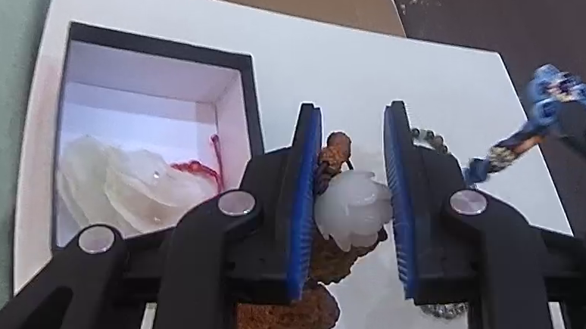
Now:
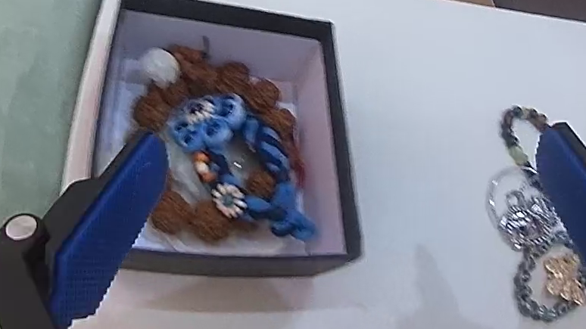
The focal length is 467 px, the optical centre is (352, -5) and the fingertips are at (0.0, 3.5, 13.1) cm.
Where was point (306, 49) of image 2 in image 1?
[227, 77]
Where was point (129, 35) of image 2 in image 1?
[74, 63]
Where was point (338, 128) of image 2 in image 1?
[255, 148]
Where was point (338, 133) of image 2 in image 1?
[255, 152]
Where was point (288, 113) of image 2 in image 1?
[211, 134]
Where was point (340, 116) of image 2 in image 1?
[257, 138]
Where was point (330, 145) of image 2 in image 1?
[248, 163]
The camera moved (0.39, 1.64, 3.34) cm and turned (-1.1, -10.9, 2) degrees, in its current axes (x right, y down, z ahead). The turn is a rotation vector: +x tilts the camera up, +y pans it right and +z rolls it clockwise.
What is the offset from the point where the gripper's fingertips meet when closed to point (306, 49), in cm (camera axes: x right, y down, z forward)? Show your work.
Same point in image 1: (227, 77)
Lens distortion: too large to triangulate
Estimated depth ≈ 24.2 cm
Right of the camera = (x - centre x) * depth / focal length = (306 - 352) * 24.2 / 467 = -2.4 cm
Down from the camera = (y - centre y) * depth / focal length = (49 - (-5)) * 24.2 / 467 = 2.8 cm
Offset = (right, down, depth) - fingertips = (-2.4, 2.8, 24.2) - (0.0, 3.5, 13.1) = (-2.4, -0.7, 11.1) cm
Between the fingers? no
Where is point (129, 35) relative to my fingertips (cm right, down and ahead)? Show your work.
Same point in image 1: (74, 63)
Lens distortion: too large to triangulate
Estimated depth ≈ 21.1 cm
Right of the camera ≈ -11.1 cm
Down from the camera ≈ 2.0 cm
Offset = (right, down, depth) - fingertips = (-11.1, 2.0, 21.1) - (0.0, 3.5, 13.1) = (-11.1, -1.5, 8.0) cm
Between the fingers? no
